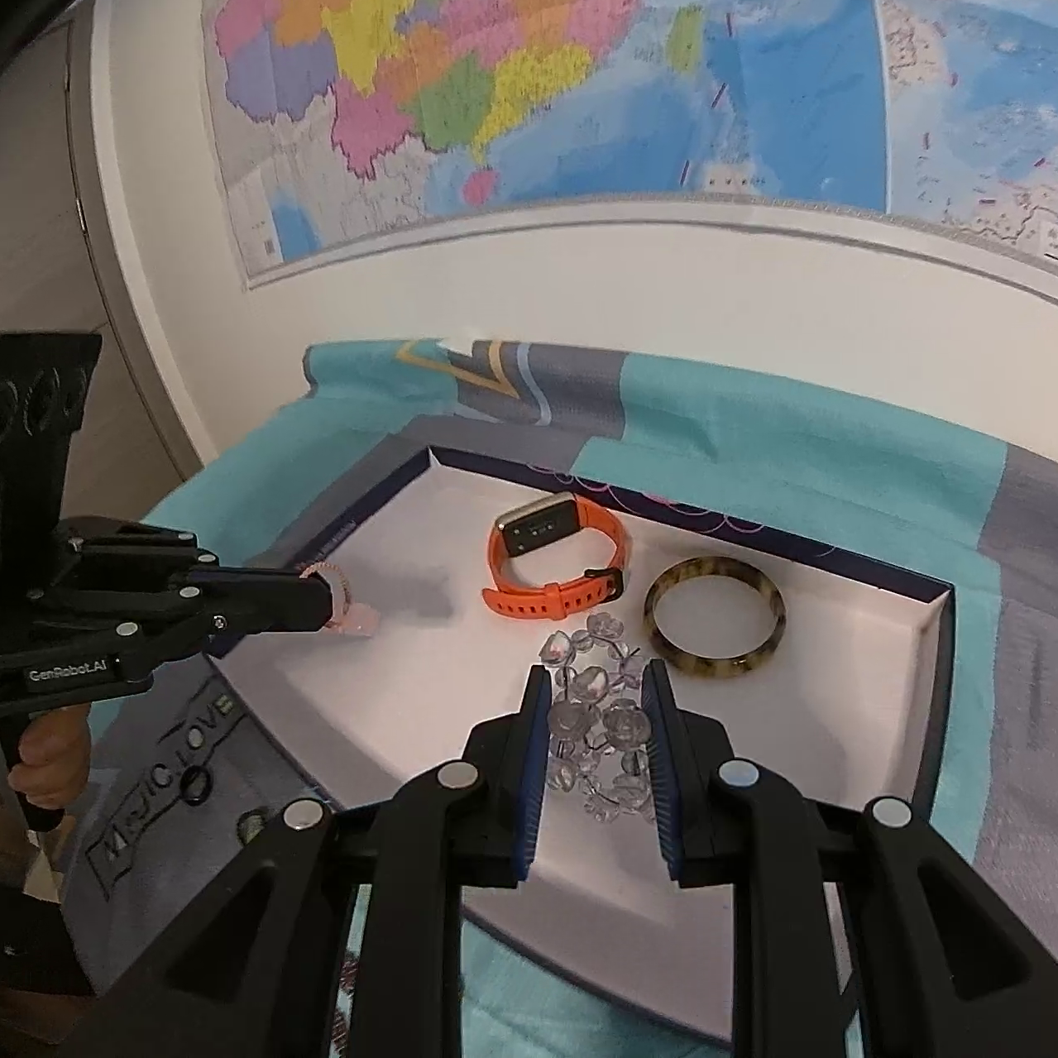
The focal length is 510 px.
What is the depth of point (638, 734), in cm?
11.4
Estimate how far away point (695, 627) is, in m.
0.214
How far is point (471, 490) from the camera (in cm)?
29.7
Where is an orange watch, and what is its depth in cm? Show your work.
Location: (551, 518)
Edge pixels: (488, 548), (623, 566)
Apparent size = √((623 − 488)² + (566 − 548)²) = 136 px
Actual size ≈ 6.6 cm
Depth = focal length × actual size ÷ apparent size = 510 × 6.6 ÷ 136 = 24.8 cm
